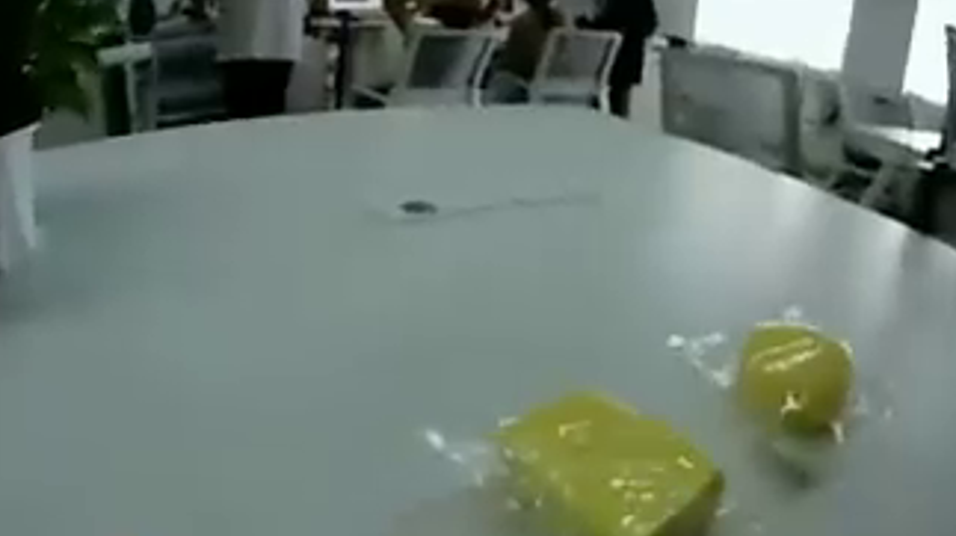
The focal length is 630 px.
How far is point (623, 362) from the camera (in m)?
0.411
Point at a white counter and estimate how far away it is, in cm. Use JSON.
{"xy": [170, 380], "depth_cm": 31.1}
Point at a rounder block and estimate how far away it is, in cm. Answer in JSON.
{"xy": [794, 377], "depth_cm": 37.9}
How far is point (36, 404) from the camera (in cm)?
26.1
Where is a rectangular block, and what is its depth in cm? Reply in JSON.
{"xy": [608, 484], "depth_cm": 25.8}
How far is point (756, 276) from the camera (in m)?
0.577
